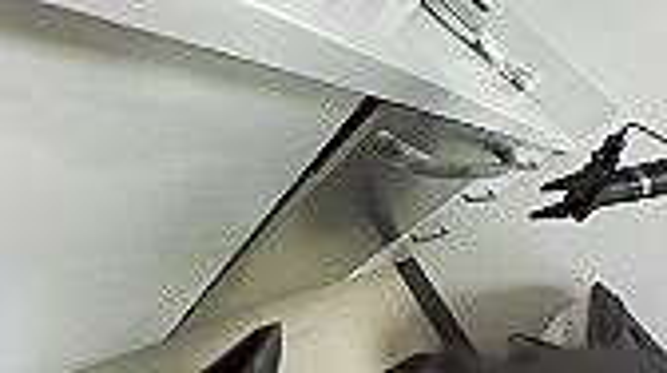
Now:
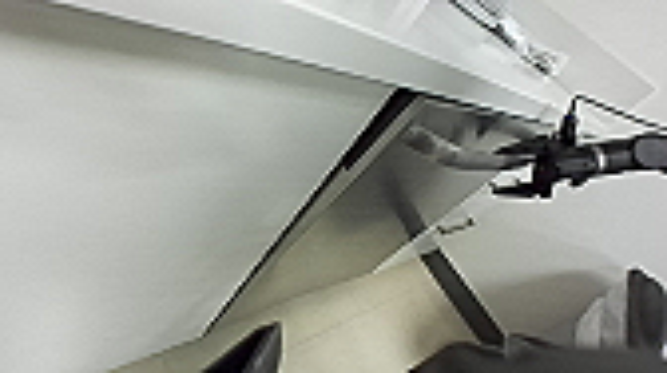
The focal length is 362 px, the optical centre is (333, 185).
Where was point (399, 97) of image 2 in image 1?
[365, 104]
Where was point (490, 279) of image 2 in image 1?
[462, 290]
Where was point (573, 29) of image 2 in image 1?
[548, 50]
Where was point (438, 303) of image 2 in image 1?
[410, 312]
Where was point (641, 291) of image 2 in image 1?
[602, 305]
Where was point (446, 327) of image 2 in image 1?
[417, 336]
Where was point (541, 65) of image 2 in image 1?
[517, 81]
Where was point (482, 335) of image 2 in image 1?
[452, 344]
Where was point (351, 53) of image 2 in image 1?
[319, 57]
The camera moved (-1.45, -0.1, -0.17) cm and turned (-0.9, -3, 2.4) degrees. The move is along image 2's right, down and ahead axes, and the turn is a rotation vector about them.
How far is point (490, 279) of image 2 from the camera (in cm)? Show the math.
Same point in image 1: (462, 290)
Lens distortion: small
With the camera's turn undone = (462, 290) rotated by (0.9, 3, -2.4) degrees = (487, 280)
Disparity in x = 487 - 490 = -3 px, too small to triangulate
Depth by eye: about 146.9 cm
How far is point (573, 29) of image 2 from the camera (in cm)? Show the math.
Same point in image 1: (548, 50)
Lens distortion: small
With the camera's turn undone = (548, 50) rotated by (0.9, 3, -2.4) degrees = (570, 29)
Disparity in x = 570 - 573 = -3 px, too small to triangulate
Depth by eye: about 120.0 cm
